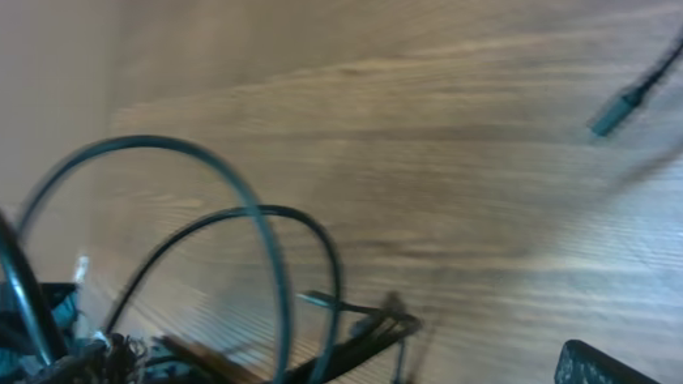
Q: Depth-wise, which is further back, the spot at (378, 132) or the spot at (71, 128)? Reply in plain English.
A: The spot at (71, 128) is further.
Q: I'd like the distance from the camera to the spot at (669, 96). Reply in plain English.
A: About 9.7 inches from the camera.
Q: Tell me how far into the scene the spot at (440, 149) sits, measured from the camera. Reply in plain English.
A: Maybe 13.8 inches.
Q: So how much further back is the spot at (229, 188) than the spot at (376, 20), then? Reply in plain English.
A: It's 5.3 inches deeper.
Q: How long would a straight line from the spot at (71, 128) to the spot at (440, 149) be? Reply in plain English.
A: I get 32.4 inches.
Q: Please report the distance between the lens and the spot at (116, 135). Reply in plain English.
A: About 34.4 inches from the camera.
